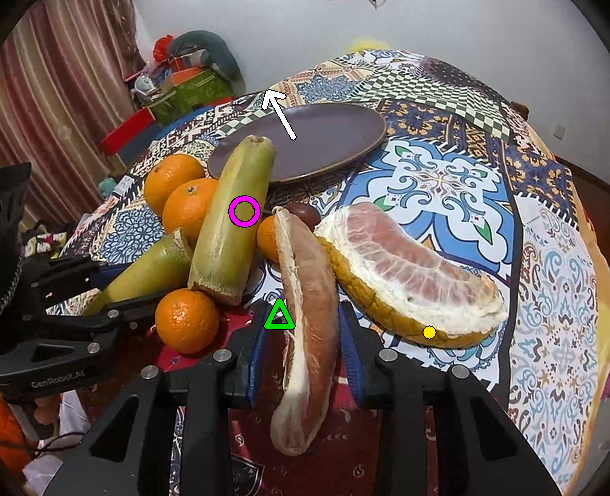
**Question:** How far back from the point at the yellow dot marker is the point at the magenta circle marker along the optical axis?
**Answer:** 4.7 cm

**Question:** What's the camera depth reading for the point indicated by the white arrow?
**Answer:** 38.7 cm

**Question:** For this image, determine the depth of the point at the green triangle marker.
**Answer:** 12.8 cm

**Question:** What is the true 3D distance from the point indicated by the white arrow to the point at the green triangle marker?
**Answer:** 42.1 cm

